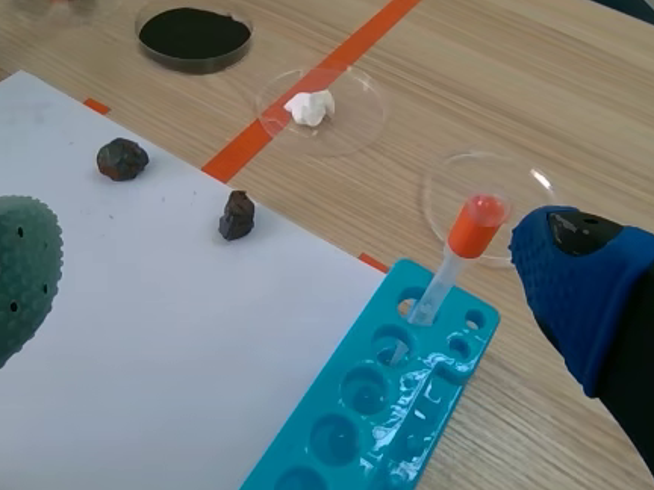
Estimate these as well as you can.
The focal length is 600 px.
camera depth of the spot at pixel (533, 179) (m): 0.402
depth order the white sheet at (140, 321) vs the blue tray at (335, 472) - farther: white sheet
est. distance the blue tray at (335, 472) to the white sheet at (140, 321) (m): 0.152
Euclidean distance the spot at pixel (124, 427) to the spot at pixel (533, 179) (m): 0.295
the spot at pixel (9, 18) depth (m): 0.452
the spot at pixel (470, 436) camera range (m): 0.296
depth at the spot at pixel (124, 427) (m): 0.285
